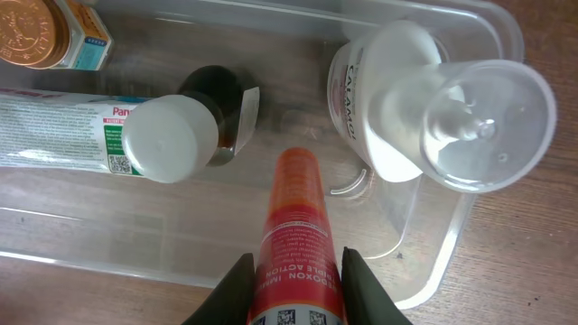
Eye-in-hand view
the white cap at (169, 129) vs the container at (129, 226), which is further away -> The container
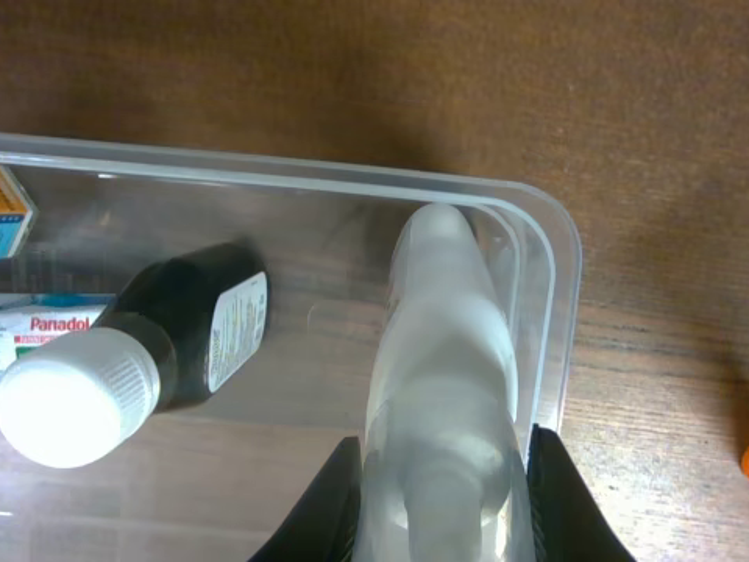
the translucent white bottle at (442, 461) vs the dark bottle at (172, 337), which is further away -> The dark bottle
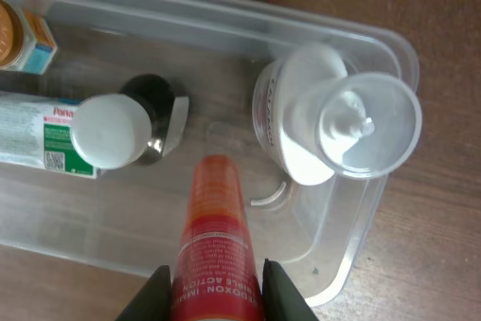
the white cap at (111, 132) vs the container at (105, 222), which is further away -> The container
